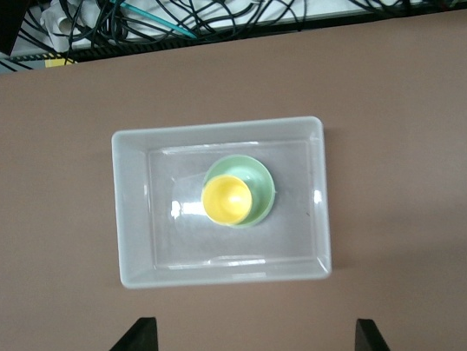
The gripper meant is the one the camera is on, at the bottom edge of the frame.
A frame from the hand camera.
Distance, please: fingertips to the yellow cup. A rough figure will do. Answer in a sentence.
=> The yellow cup is located 379 mm from the end effector's fingertips.
